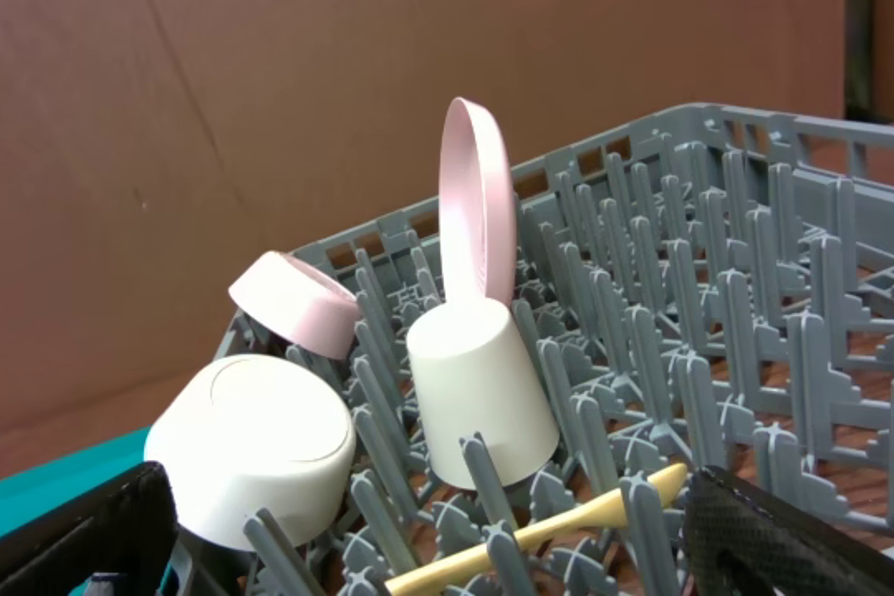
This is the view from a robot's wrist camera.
[request] Can you estimate how wide the white cup at column 477, row 386 actually is? Answer in inches. Tell me briefly.
[reply] It measures about 2.5 inches.
[request] how long the white cup at column 477, row 386 is? Answer in inches. Tell me briefly.
[reply] Roughly 4.0 inches at its longest.
[request] Could you estimate how far the white cup at column 477, row 386 is from the camera? Answer in inches. Tell me briefly.
[reply] Its depth is about 10.6 inches.
[request] Tell me how far into the scene the yellow spoon at column 600, row 514 sits, measured from the camera. Answer in inches. Tell me briefly.
[reply] It's about 9.7 inches away.
